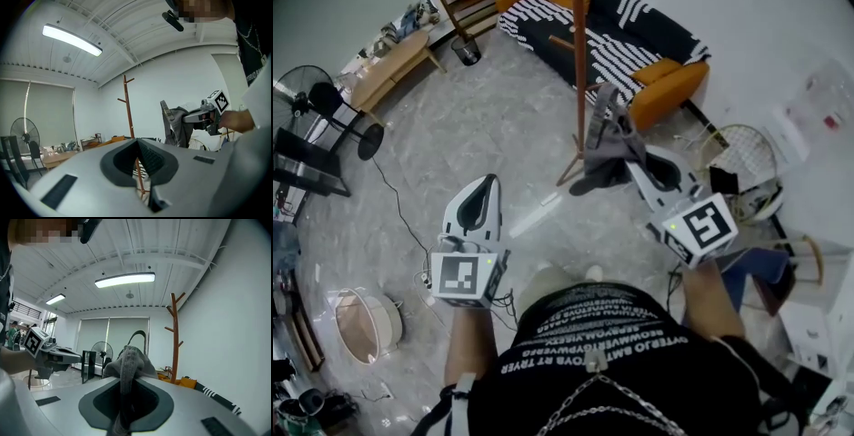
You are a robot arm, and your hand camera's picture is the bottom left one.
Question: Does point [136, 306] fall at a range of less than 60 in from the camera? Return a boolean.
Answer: False

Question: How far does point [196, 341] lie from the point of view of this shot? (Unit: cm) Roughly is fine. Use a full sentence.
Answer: Seen from the camera, point [196, 341] lies at a depth of 152 cm.

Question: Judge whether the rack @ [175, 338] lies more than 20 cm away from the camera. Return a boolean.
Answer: True

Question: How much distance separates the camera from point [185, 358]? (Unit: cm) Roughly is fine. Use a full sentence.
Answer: Relative to the camera, point [185, 358] sits at a depth of 188 cm.

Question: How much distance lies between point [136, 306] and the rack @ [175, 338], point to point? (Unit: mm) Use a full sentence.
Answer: The 3D distance between point [136, 306] and the rack @ [175, 338] comes to 2744 mm.

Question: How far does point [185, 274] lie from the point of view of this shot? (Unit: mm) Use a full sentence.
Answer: Point [185, 274] is at a depth of 1429 mm.

